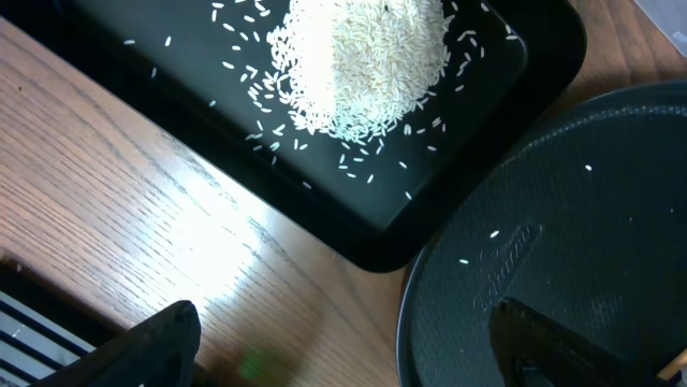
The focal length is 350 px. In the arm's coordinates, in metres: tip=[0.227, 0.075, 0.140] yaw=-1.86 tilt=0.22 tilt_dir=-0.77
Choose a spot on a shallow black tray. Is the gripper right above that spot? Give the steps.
Shallow black tray: at (361, 216)
Where the gripper would land: (321, 187)
Offset right in the image ≈ 0.027 m
Offset up in the image ≈ -0.022 m
Image right, in the arm's axes = (cos(yaw), sin(yaw)) = (cos(-1.86), sin(-1.86)) = (-0.285, -0.958)
Image up, in the arm's axes = (-sin(yaw), cos(yaw)) = (0.958, -0.285)
Move = offset right · image right + offset up · image up = 0.027 · (-0.285, -0.958) + (-0.022) · (0.958, -0.285) = (-0.029, -0.020) m
New position = tip + move = (0.227, 0.075) + (-0.029, -0.020) = (0.198, 0.055) m
Length of the move = √((-0.029)² + (-0.020)²) = 0.035 m
Lined up (within 0.02 m)? 0.035 ≥ 0.02, so no
